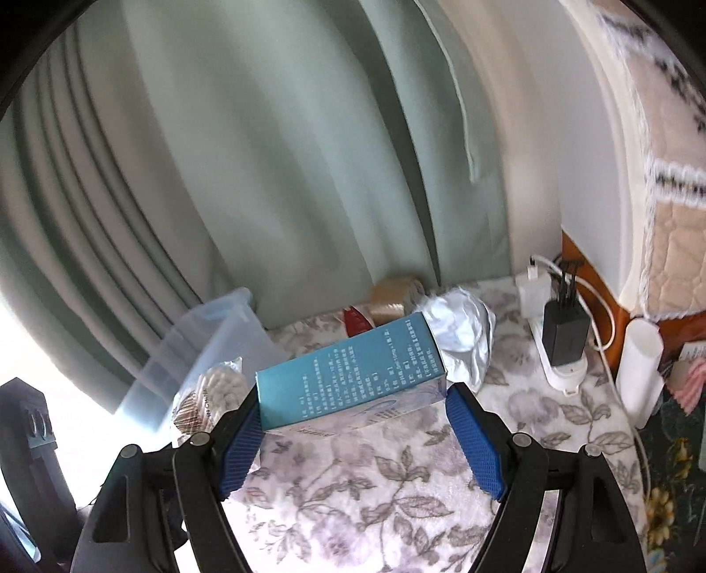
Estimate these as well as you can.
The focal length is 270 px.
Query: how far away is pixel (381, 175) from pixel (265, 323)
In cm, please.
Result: Straight line: 40.7 centimeters.
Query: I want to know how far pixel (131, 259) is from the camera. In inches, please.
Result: Roughly 14.8 inches.
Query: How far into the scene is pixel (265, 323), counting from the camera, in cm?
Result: Pixel (265, 323) sits about 57.9 centimeters away.
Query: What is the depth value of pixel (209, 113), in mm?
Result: Depth: 268 millimeters.
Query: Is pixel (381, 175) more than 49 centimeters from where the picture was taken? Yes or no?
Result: no
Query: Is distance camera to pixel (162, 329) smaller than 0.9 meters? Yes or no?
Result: yes
